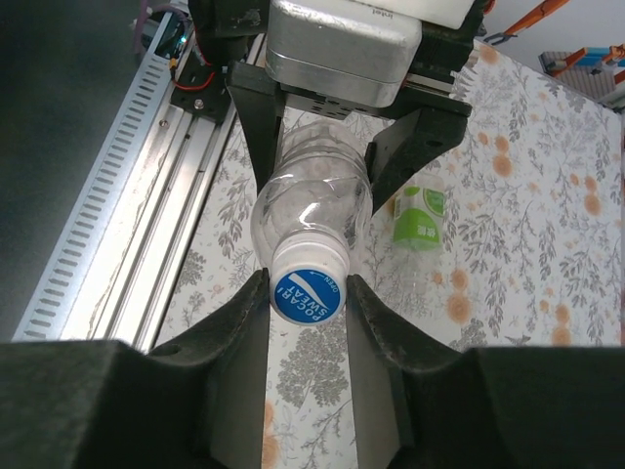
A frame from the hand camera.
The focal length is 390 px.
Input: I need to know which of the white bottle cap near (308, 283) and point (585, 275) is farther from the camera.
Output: point (585, 275)
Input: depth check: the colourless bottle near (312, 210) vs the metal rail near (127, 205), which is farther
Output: metal rail
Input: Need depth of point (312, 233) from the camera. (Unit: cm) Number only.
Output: 15.1
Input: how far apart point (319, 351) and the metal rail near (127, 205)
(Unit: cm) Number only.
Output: 28.9
